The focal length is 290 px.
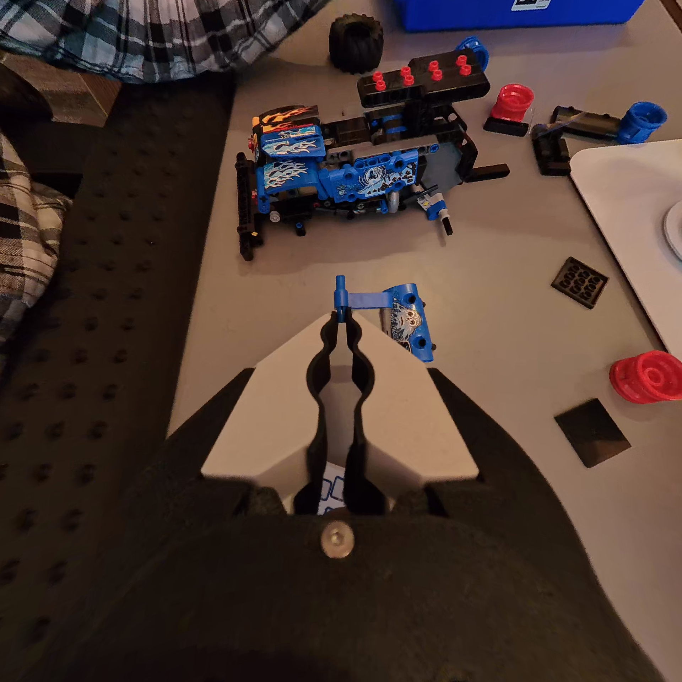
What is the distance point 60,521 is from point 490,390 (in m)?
0.25

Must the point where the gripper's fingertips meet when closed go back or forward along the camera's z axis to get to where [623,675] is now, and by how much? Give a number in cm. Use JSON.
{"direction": "back", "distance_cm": 11.3}

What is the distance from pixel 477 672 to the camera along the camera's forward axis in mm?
37

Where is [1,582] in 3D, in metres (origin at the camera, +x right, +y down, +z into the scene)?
(-0.161, 0.115, 0.136)

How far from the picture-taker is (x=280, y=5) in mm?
241

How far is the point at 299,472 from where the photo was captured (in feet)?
0.23

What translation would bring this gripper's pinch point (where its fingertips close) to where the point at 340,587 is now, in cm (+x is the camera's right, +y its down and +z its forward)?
(-0.1, 5.3, -10.9)

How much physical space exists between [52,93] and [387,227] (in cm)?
182.1

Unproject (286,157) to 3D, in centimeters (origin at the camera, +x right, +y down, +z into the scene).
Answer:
(-3.4, -11.4, 17.8)

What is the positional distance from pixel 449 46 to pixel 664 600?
1.630ft

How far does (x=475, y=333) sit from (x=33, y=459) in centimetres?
27.5

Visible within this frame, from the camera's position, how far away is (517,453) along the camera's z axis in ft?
0.22

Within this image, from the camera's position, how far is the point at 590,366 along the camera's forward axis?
0.20 metres

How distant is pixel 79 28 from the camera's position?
8.58 inches

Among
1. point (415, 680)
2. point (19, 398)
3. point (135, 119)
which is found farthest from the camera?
point (135, 119)

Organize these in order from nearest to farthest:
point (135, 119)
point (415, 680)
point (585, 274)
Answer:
point (415, 680), point (585, 274), point (135, 119)

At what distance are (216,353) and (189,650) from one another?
17.5 cm

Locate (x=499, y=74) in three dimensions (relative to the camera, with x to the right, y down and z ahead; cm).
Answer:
(16.8, -28.2, 30.3)

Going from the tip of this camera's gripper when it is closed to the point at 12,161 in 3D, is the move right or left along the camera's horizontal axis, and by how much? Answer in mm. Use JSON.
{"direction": "left", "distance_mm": 223}

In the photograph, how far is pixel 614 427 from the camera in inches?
7.07

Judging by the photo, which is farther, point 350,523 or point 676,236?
point 676,236

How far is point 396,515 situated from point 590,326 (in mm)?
229

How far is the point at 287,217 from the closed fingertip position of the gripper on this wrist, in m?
0.10

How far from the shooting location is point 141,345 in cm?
17.9

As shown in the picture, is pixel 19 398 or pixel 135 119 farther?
pixel 135 119

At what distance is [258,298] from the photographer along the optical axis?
0.697 ft
